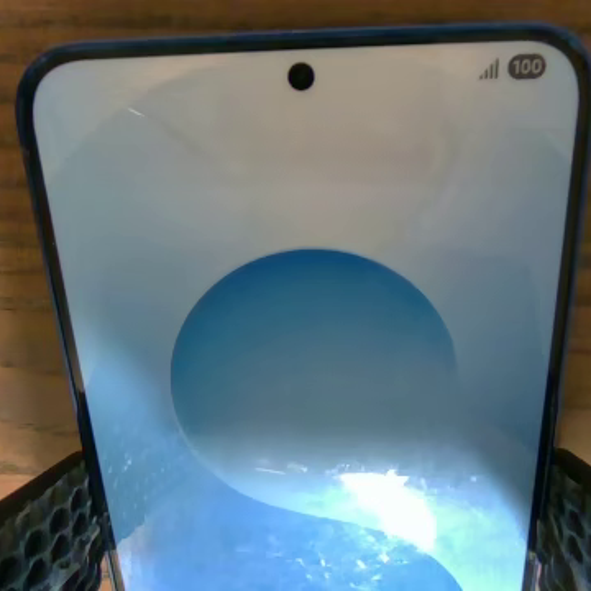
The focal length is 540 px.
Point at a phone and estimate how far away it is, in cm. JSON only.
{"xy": [307, 187], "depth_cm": 7.2}
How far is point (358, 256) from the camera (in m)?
0.075
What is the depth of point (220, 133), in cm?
7.0
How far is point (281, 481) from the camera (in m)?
0.087
